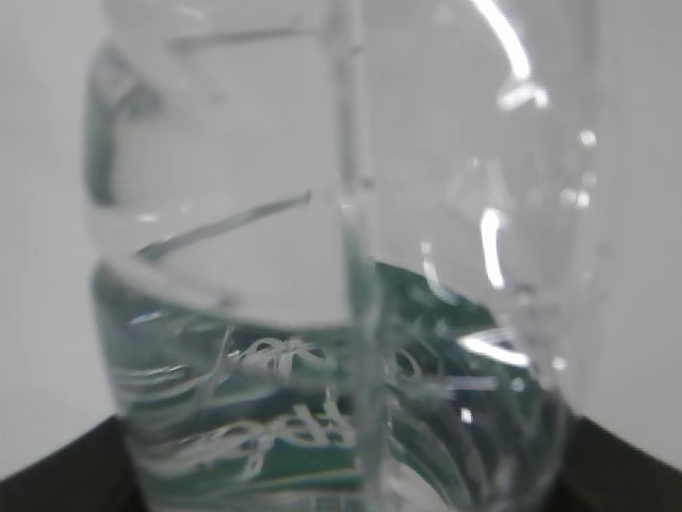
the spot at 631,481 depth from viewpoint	6 centimeters.
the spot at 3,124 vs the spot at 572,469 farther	The spot at 3,124.
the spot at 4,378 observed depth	30 centimeters.
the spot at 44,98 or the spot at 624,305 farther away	The spot at 44,98.
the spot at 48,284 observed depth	36 centimeters.
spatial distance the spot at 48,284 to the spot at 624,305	37 centimeters.
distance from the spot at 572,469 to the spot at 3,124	37 centimeters.
